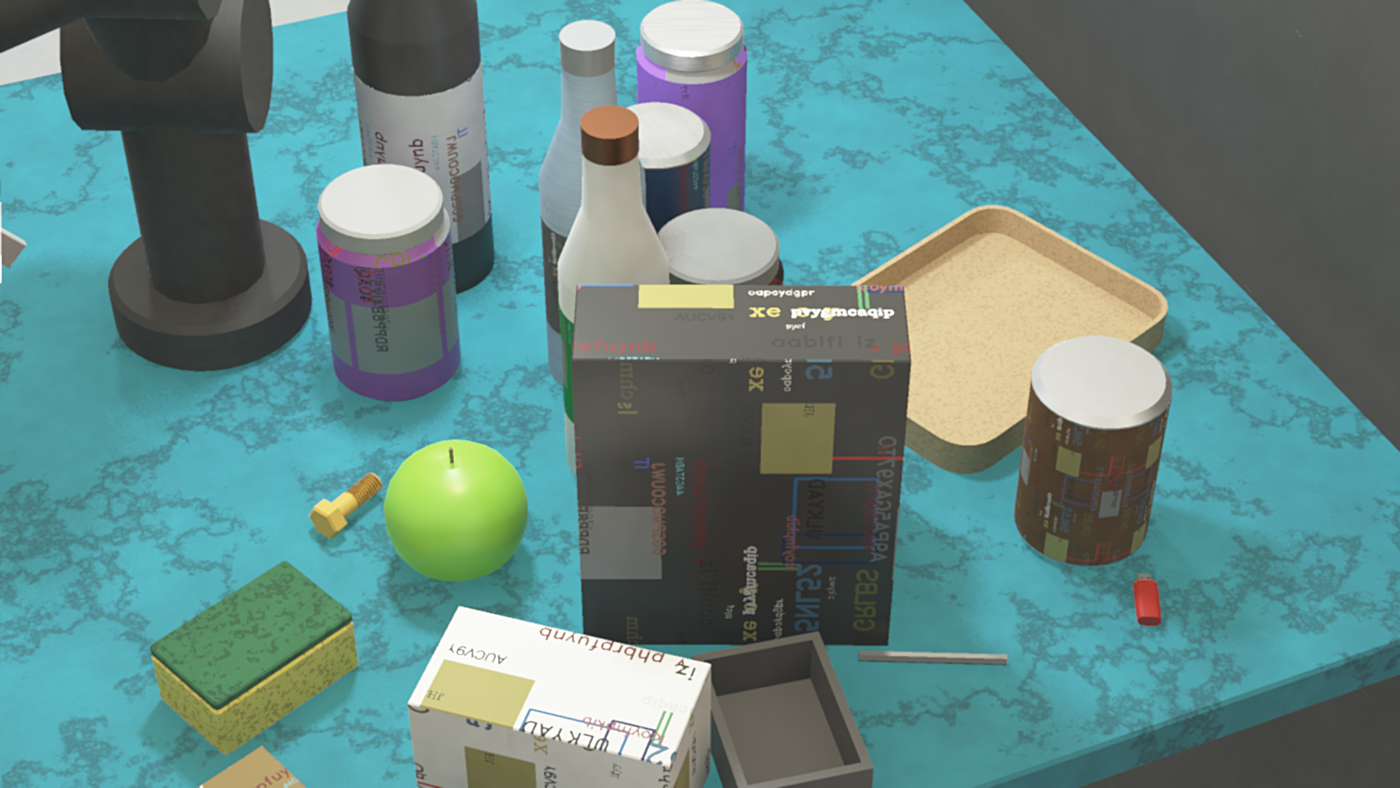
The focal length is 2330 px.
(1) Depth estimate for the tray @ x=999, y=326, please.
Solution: roughly 1.43m
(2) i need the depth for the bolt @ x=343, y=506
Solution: roughly 1.29m
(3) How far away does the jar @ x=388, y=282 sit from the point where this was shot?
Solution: roughly 1.31m
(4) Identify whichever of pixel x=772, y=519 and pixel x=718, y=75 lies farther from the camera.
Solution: pixel x=718, y=75
